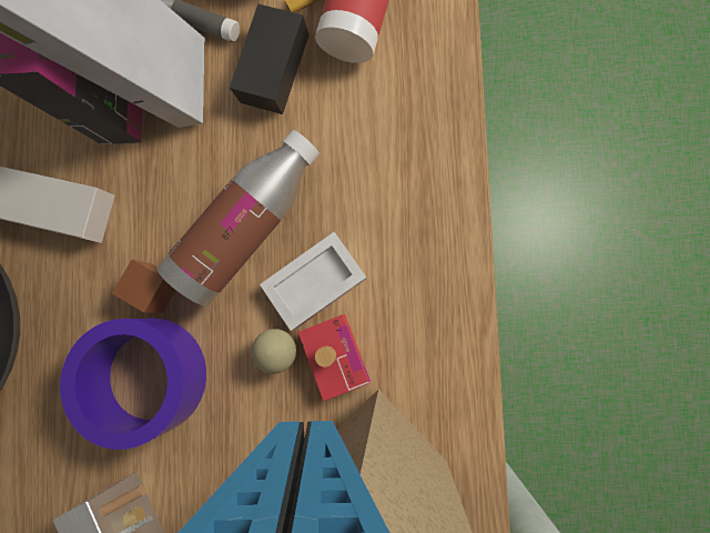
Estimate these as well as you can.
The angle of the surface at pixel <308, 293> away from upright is 90 degrees.
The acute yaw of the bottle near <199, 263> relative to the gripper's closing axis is 49 degrees.
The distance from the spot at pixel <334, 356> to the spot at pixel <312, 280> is 71 millimeters.
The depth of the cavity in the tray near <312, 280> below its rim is 8 millimeters.
